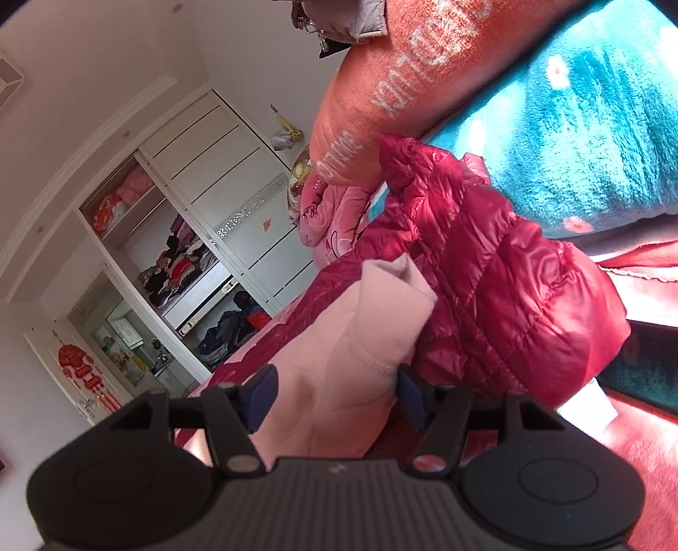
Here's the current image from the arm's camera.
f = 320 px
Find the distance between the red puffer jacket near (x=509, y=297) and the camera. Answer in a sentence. As far as I can tell, the red puffer jacket near (x=509, y=297) is 6 inches from the camera.
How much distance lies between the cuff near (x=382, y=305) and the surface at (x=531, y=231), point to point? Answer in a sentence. The vector from the cuff near (x=382, y=305) to the surface at (x=531, y=231) has a length of 4 inches.
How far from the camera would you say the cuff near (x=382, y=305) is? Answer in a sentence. The distance from the camera to the cuff near (x=382, y=305) is 5 inches.
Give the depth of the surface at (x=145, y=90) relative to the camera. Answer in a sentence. The camera sees the surface at (x=145, y=90) at a depth of 69 inches.
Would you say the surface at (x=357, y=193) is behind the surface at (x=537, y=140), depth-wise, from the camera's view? yes
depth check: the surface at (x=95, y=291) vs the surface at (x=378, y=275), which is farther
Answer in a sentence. Between the surface at (x=378, y=275) and the surface at (x=95, y=291), the one that lies farther from the camera is the surface at (x=95, y=291).
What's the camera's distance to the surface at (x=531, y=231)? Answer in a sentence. From where the picture was taken, the surface at (x=531, y=231) is about 5 inches away.
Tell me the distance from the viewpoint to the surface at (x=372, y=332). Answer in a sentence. The scene depth at the surface at (x=372, y=332) is 5 inches.
